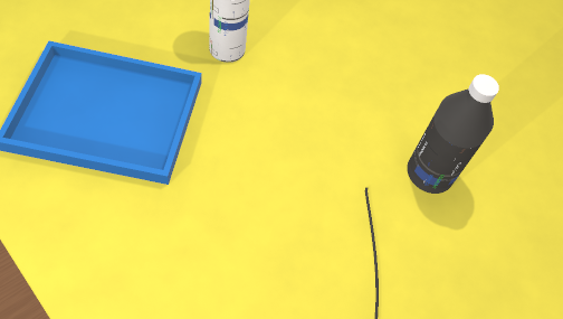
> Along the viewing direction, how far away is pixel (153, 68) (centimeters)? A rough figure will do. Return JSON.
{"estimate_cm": 83}
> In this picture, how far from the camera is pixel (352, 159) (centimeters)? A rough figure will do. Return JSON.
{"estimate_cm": 82}
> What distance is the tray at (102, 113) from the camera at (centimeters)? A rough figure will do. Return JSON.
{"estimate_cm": 81}
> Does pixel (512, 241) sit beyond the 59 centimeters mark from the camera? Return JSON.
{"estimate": true}
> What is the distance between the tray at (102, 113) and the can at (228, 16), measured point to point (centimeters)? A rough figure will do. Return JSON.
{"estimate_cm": 21}
